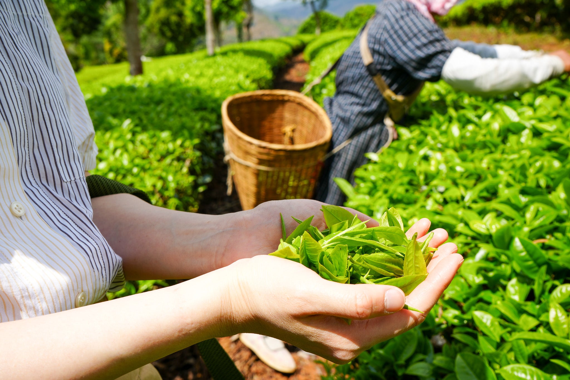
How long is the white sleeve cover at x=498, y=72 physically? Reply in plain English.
That's around 0.339 m.
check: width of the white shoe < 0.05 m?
No.
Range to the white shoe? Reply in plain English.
Estimated at 1.068 m.
